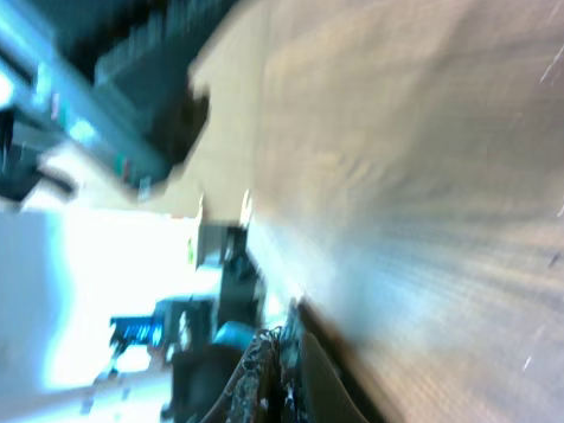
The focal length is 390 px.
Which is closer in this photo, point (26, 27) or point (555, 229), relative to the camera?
point (26, 27)

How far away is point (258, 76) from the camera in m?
0.85

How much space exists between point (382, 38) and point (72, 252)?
3961mm

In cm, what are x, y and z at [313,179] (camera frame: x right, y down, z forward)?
(4.3, -4.3, 51.7)

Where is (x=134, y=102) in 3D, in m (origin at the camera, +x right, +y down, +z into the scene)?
(-0.042, -0.031, 0.110)

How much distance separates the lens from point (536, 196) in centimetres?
19.8

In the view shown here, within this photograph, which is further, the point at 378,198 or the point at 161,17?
the point at 378,198

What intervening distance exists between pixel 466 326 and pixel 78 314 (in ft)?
13.82

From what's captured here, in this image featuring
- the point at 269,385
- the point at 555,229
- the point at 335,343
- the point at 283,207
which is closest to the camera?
the point at 269,385

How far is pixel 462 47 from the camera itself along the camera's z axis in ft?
0.84

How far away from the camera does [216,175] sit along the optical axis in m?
0.87

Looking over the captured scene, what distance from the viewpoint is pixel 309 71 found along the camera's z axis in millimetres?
552

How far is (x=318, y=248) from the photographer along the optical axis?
485mm

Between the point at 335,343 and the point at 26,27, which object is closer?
the point at 26,27

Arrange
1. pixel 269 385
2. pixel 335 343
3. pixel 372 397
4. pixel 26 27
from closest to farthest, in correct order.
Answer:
pixel 269 385, pixel 26 27, pixel 372 397, pixel 335 343

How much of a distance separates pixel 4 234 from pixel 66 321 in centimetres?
99.3

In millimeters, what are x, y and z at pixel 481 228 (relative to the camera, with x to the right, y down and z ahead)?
(123, 10, 233)

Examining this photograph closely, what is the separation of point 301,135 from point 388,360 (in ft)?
1.15

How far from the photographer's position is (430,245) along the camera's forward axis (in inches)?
10.93

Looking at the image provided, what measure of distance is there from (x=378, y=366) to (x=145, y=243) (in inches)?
149.45

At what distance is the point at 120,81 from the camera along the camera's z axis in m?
0.10

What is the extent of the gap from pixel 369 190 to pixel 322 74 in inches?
8.37

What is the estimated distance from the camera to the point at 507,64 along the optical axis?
0.22 m
